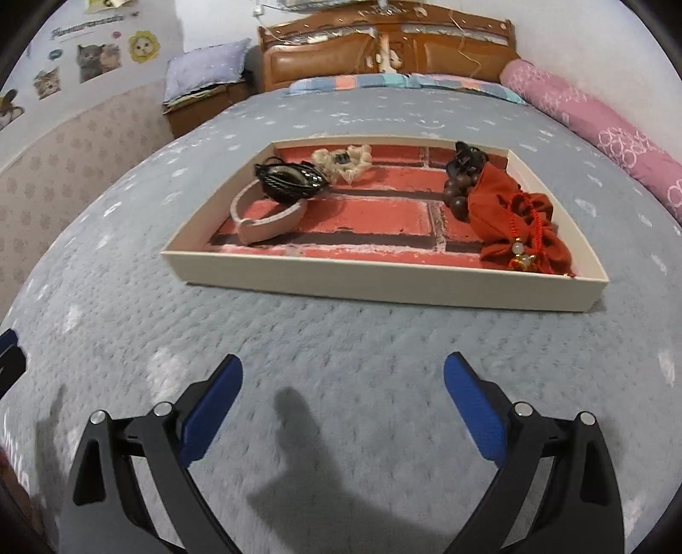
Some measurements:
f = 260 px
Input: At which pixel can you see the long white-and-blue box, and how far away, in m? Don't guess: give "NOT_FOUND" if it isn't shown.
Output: NOT_FOUND
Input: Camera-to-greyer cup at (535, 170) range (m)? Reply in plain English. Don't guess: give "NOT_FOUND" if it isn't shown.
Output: NOT_FOUND
